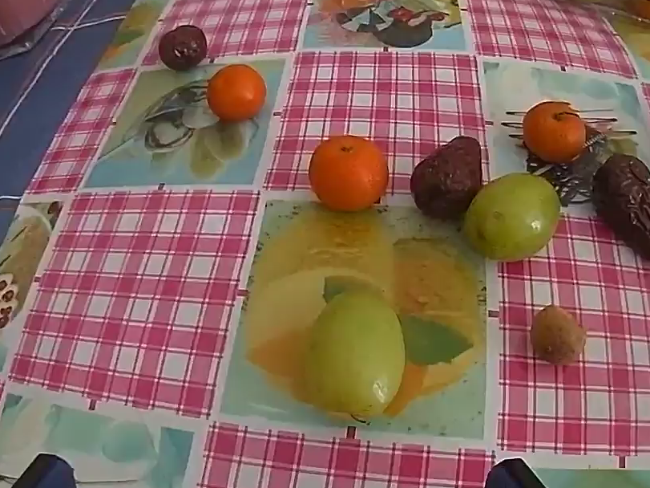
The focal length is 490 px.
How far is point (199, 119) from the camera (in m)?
0.293
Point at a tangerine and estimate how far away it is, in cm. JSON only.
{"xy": [349, 167], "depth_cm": 21.8}
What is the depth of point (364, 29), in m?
0.299
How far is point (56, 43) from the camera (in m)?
0.390
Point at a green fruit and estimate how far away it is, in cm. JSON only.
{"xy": [514, 214], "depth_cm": 18.9}
